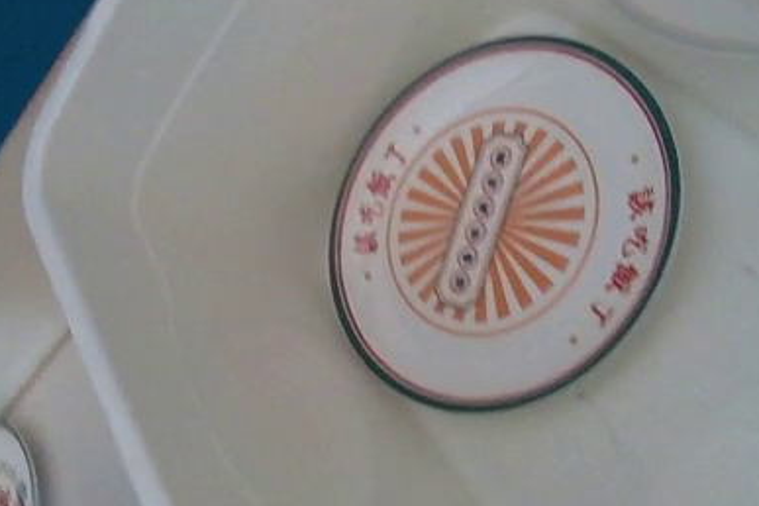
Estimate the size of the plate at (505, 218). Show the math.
True size ≈ 18.3 cm
Edge pixels: (367, 360), (643, 84)
Apparent size = sqrt((643 - 367)^2 + (360 - 84)^2) = 390 px
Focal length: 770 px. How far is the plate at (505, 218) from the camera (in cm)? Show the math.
Depth = focal length * true size / apparent size = 770 * 18.3 / 390 = 36.1 cm
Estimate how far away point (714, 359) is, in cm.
30.6
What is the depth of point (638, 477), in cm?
31.8
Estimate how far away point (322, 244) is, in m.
0.45
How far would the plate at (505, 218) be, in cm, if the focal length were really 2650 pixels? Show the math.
Depth = focal length * true size / apparent size = 2650 * 18.3 / 390 = 124.3 cm
